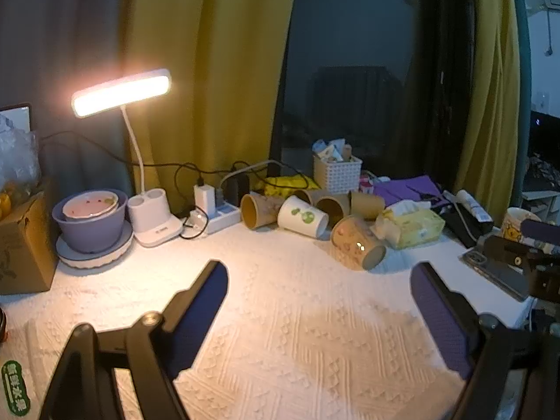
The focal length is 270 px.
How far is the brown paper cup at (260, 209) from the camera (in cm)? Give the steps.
Actual size ≈ 6.6 cm
Edges: (257, 227), (263, 195)
Size in pixels = √((263 - 257)² + (227 - 195)²) = 33 px
Distance from the camera = focal length × actual size / size in pixels = 270 × 6.6 / 33 = 54.0 cm
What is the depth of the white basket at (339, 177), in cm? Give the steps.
Actual size ≈ 11.5 cm
Edges: (313, 173), (359, 175)
Size in pixels = √((359 - 313)² + (175 - 173)²) = 46 px
Distance from the camera = focal length × actual size / size in pixels = 270 × 11.5 / 46 = 67.5 cm
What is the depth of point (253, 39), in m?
0.464
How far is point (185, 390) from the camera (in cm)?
19.7
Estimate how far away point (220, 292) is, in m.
0.109
